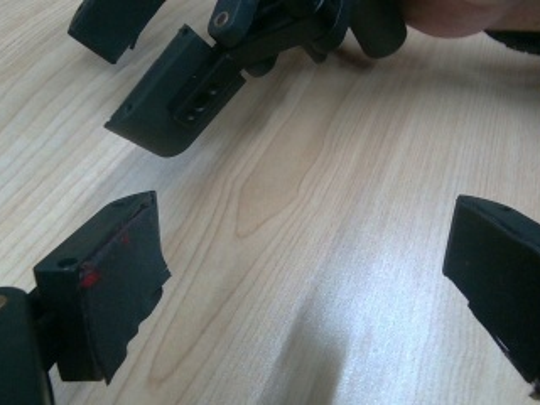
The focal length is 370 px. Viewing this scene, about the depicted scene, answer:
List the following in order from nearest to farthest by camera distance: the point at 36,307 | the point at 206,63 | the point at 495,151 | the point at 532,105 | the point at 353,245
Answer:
the point at 36,307
the point at 206,63
the point at 353,245
the point at 495,151
the point at 532,105

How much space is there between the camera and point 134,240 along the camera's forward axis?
0.083 meters

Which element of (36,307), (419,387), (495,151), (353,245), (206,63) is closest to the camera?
(36,307)

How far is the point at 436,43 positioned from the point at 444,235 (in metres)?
0.152

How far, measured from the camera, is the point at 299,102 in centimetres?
19.3

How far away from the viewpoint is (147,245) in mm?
90

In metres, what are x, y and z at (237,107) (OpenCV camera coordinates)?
(-0.017, -0.048, 0.184)

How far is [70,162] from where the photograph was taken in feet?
0.496

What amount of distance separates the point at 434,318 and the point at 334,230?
0.051 metres

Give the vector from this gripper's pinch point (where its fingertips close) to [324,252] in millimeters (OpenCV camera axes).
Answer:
(13, 13, 35)

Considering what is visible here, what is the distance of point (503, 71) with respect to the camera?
9.48 inches

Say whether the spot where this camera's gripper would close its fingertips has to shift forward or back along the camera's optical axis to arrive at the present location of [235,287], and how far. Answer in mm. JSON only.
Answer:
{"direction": "forward", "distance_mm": 22}

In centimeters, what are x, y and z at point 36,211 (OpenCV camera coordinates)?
(-8.8, 0.4, 13.8)

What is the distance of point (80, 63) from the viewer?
0.596 feet

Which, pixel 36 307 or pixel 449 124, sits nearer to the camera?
pixel 36 307

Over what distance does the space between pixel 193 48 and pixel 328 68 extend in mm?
128

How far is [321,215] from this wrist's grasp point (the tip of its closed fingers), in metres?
0.046

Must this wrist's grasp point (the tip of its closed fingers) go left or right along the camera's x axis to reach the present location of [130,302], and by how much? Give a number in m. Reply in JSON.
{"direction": "left", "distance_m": 0.040}

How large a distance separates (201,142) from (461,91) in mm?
162

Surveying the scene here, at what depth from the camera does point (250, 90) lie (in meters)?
0.191

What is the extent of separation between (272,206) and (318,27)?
3.09 inches

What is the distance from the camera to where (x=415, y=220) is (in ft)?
0.541

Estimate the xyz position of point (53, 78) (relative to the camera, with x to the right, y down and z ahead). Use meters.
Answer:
(-0.103, -0.059, 0.174)

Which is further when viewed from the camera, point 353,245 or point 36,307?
point 353,245

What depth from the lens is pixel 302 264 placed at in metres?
0.145

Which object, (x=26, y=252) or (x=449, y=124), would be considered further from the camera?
(x=449, y=124)
